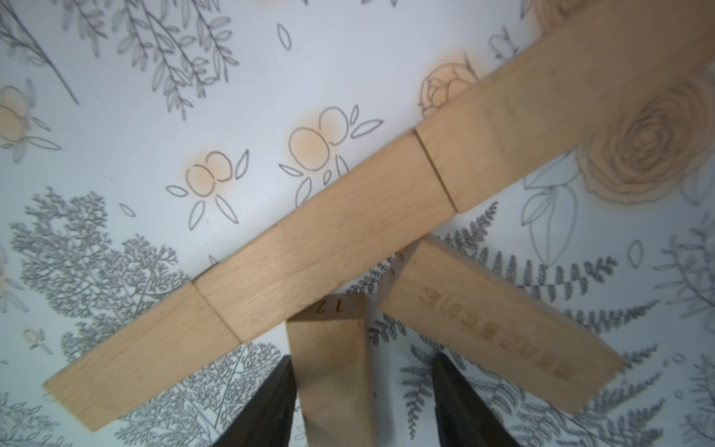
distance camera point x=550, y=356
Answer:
78 mm
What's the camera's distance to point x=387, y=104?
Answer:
74 mm
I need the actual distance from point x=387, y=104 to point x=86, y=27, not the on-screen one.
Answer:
88 mm
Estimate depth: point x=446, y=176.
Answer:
64 mm
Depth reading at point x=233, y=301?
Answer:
76 mm
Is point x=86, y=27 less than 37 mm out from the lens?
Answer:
no
